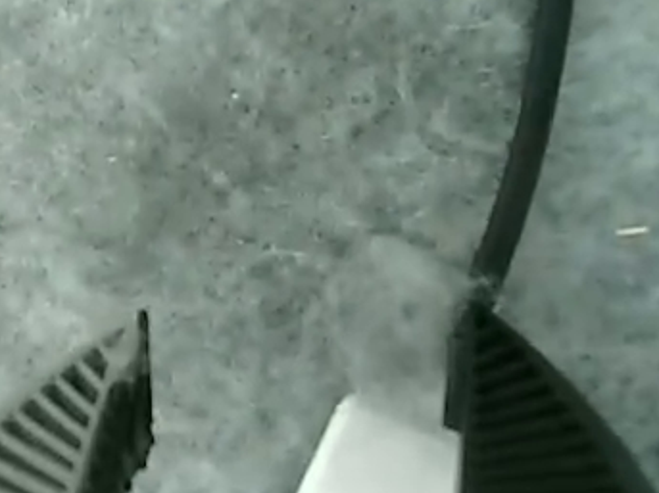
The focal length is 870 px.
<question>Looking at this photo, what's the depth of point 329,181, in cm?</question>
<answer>14.8 cm.</answer>
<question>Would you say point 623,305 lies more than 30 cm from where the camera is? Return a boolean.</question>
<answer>False</answer>
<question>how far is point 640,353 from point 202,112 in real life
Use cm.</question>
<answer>8.2 cm.</answer>
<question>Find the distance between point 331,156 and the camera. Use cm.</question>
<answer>14.8 cm.</answer>
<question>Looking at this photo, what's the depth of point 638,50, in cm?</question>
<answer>14.4 cm.</answer>
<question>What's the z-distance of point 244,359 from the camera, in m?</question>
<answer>0.150 m.</answer>
